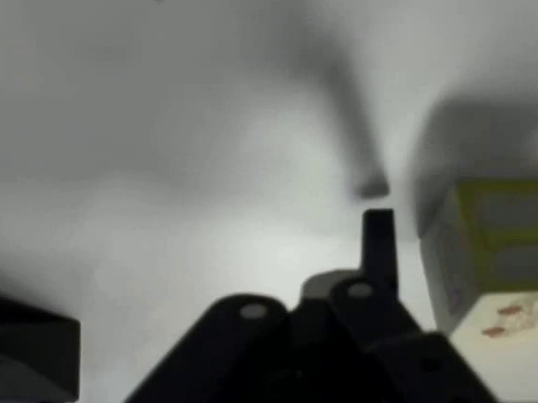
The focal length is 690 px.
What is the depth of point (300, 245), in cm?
18.3
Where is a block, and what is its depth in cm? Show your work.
Position in the image: (509, 267)
Edge pixels: (476, 179), (532, 341)
Apparent size = √((532 - 476)² + (341 - 179)²) = 171 px
Actual size ≈ 4.1 cm
Depth = focal length × actual size / apparent size = 690 × 4.1 / 171 = 16.5 cm
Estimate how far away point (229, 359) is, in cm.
10.4
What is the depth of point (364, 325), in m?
0.114
